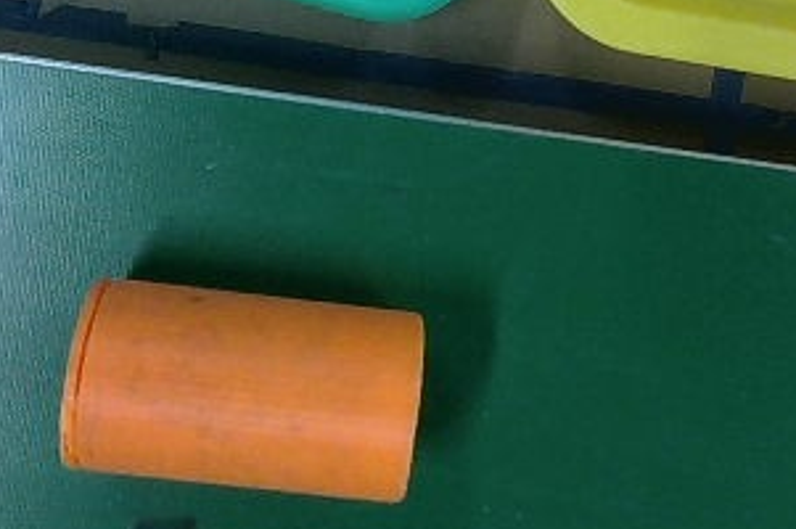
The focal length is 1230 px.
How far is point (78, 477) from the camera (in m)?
0.316
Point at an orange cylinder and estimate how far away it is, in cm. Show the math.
Pixel: (194, 382)
Endpoints: (68, 370), (415, 409)
Apparent size = sqrt((415 - 68)**2 + (409 - 370)**2) = 349 px
Real size ~ 8.0 cm
Distance = focal length * real size / apparent size = 1230 * 8.0 / 349 = 28.2 cm
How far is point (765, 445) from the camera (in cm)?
32.7
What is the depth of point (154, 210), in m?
0.314
